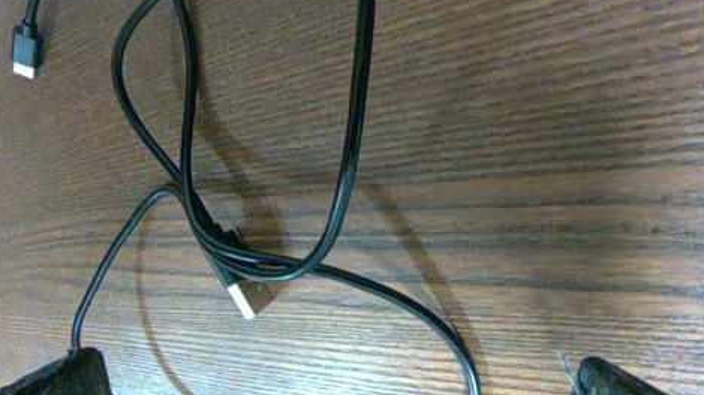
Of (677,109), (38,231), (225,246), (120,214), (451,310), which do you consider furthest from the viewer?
(38,231)

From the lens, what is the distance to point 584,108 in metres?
0.107

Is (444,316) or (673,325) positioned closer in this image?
(673,325)

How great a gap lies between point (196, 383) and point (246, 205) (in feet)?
0.286

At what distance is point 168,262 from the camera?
7.57 inches

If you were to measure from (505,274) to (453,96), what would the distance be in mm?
47

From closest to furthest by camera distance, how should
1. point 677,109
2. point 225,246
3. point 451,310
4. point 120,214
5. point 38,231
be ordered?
point 677,109 → point 451,310 → point 225,246 → point 120,214 → point 38,231

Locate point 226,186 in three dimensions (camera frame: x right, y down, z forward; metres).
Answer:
(-0.043, -0.004, 0.167)

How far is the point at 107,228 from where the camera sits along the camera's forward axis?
0.209 metres

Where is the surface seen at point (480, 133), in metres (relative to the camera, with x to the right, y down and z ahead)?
(0.031, -0.016, 0.120)

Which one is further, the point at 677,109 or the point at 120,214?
the point at 120,214

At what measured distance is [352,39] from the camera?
0.132 meters

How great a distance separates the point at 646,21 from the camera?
9.8cm

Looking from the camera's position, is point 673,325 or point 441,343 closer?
point 673,325

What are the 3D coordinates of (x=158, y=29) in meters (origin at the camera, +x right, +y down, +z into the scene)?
(-0.068, -0.059, 0.169)

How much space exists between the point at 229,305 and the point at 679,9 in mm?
157

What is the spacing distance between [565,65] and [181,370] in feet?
0.600

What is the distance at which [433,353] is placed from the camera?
5.46 inches

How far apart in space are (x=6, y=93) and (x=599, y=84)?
255 mm

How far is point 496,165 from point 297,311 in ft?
0.272

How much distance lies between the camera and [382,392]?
0.151 m

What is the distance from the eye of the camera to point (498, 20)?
0.112 meters

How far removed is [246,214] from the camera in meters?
0.165
